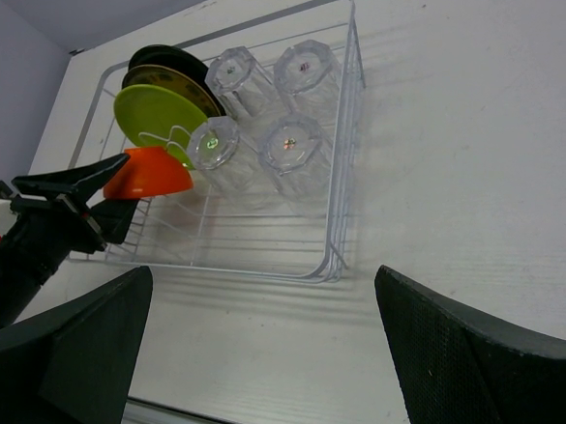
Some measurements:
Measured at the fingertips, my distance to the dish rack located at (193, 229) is 15.4 inches.
